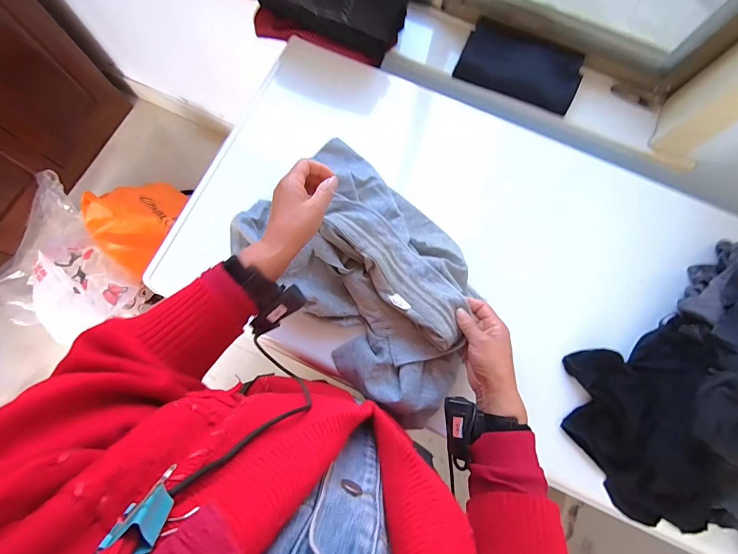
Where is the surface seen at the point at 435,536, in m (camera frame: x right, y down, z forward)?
(0.040, 0.157, 0.219)

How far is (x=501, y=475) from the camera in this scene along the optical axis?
40.9 cm

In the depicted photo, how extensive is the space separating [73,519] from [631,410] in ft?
2.131

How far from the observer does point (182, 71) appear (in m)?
1.432

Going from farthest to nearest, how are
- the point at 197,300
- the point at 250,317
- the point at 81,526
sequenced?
the point at 250,317
the point at 197,300
the point at 81,526

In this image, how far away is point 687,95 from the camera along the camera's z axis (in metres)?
0.690

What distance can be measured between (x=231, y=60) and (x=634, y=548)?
2.026m

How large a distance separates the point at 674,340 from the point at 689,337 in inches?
0.75

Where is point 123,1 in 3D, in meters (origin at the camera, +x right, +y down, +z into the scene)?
(-0.910, -1.017, 1.281)

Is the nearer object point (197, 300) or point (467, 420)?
point (197, 300)

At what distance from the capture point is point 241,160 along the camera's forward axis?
0.700 meters

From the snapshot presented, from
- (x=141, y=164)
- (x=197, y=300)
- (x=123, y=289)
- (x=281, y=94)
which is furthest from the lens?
(x=141, y=164)

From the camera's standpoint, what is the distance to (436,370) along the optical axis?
1.770 feet

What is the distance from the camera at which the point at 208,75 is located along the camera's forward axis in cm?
142.6

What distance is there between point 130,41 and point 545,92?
1553 millimetres

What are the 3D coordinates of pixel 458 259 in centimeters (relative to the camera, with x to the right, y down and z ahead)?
(13.9, -2.7, 56.3)

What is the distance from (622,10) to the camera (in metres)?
1.832

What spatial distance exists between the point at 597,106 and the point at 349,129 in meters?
0.554

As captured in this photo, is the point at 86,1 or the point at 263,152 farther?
the point at 86,1

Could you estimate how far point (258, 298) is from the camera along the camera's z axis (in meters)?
0.412

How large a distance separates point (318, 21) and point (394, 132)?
39.4cm

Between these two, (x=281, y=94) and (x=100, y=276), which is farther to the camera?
(x=100, y=276)

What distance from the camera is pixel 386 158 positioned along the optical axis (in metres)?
1.060
